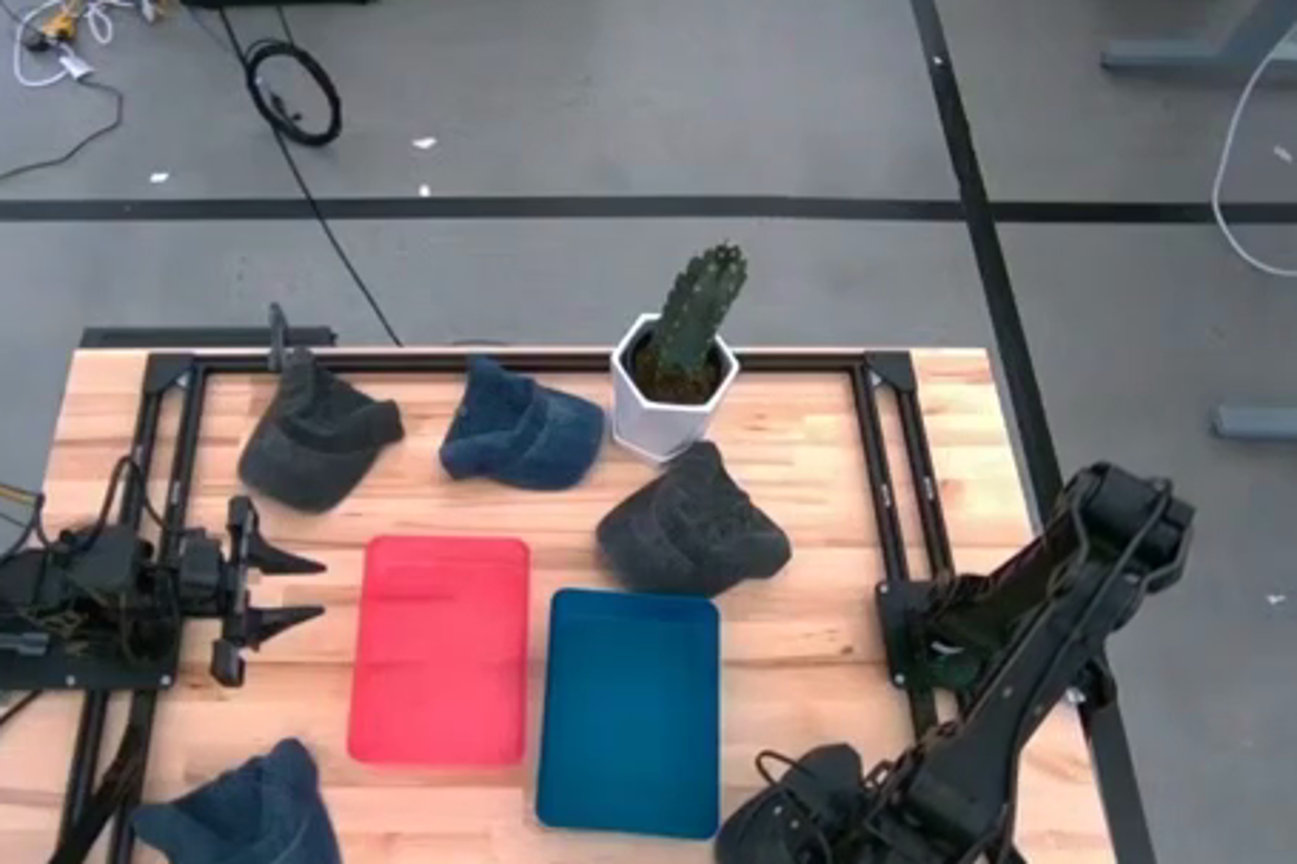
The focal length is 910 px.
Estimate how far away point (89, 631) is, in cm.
89.7
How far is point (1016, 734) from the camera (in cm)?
65.4
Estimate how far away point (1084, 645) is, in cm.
63.5
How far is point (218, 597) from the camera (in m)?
0.851
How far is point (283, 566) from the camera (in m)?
0.889
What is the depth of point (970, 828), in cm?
65.9
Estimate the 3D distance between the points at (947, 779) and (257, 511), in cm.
66.1
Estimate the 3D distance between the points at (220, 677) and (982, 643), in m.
0.728
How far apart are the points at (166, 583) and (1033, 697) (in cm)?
73.2
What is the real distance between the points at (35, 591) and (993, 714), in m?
0.824
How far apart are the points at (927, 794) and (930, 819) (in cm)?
2.1
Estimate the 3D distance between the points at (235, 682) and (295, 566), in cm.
12.3
